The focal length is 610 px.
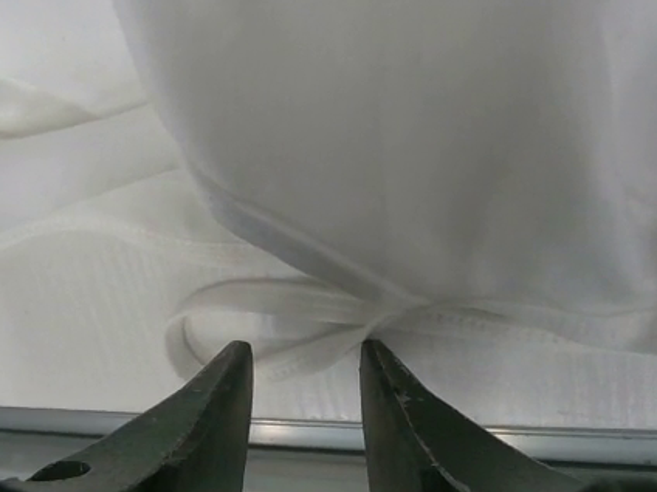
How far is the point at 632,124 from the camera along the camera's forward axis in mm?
111

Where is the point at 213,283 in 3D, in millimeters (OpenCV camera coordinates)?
(-30, 10, 157)

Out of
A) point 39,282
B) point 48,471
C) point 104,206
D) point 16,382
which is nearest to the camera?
point 48,471

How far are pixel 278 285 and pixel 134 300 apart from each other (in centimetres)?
4.6

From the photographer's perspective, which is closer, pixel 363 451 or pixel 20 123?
pixel 20 123

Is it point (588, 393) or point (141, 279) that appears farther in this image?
point (141, 279)

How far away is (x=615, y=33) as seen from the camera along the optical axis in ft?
0.348

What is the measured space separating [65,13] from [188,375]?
0.103 metres

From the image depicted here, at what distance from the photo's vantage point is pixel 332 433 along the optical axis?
0.167 meters

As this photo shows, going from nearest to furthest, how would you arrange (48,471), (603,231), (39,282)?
1. (48,471)
2. (603,231)
3. (39,282)

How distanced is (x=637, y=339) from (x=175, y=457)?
0.098 m

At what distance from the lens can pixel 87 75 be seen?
0.371 feet

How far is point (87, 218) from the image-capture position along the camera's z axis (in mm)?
159

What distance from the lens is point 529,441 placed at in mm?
149

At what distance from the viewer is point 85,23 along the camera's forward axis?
0.342ft

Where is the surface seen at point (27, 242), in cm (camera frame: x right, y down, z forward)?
(-8.7, -0.1, 17.3)

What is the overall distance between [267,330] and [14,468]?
136 millimetres

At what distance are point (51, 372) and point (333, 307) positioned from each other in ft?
0.344

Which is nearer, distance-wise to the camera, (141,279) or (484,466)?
(484,466)

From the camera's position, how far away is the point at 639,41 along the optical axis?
0.106 metres

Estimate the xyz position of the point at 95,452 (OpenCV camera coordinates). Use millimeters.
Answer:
(-32, 28, 81)

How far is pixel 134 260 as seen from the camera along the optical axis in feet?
0.533

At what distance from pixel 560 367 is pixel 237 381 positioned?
0.072m
